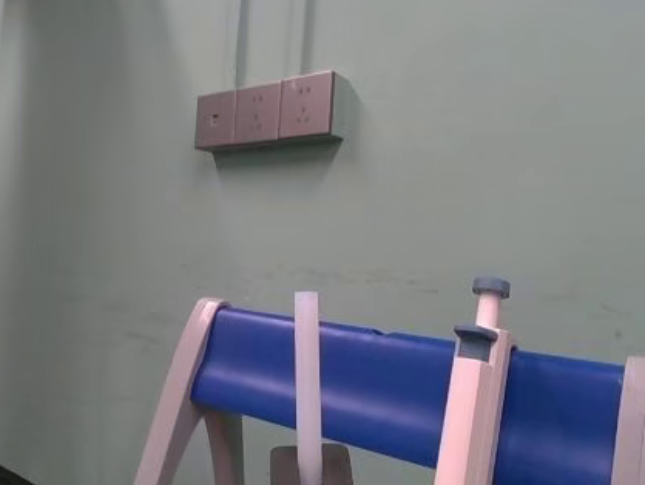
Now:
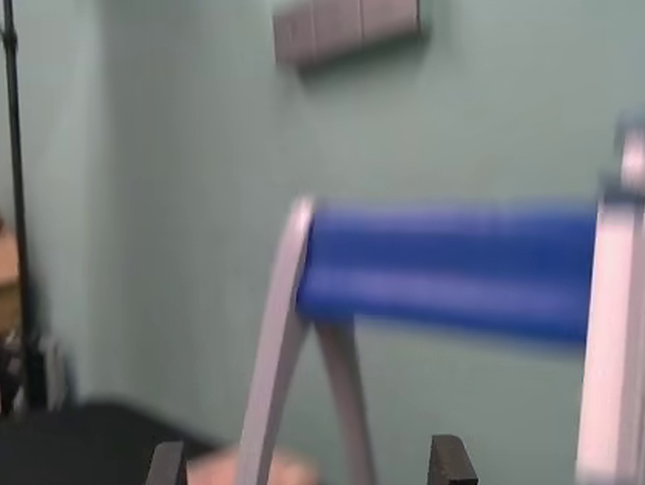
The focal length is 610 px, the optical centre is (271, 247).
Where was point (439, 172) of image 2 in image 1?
[334, 270]
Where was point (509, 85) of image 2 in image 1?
[402, 202]
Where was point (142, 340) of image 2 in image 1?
[19, 398]
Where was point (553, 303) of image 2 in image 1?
[413, 423]
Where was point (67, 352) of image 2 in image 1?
out of view
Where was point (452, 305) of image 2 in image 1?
[332, 413]
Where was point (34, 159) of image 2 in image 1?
out of view
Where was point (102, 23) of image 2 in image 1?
[25, 74]
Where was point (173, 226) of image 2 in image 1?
[70, 285]
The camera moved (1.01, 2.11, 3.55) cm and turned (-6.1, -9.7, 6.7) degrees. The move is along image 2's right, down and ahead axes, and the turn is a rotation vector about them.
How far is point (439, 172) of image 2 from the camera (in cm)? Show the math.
In image 1: (334, 270)
Lens distortion: small
Corrected for the turn = (334, 270) rotated by (6.1, 9.7, -6.7) degrees = (440, 191)
Parallax in y = 191 - 172 = 19 px
Pixels from centre = 191 - 247 = -56 px
Depth = (focal length * move down - pixels from centre * move ahead) / parallax = (610 * 2.11 - (-56) * 3.55) / 19 = (1287.1 - (-198.8)) / 19 = 1485.9 / 19 = 78.2 cm
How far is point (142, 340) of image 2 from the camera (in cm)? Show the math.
In image 1: (19, 398)
Lens distortion: small
Corrected for the turn = (19, 398) rotated by (6.1, 9.7, -6.7) degrees = (151, 345)
Parallax in x = 151 - 142 = 9 px, too small to triangulate
Depth: about 140.5 cm
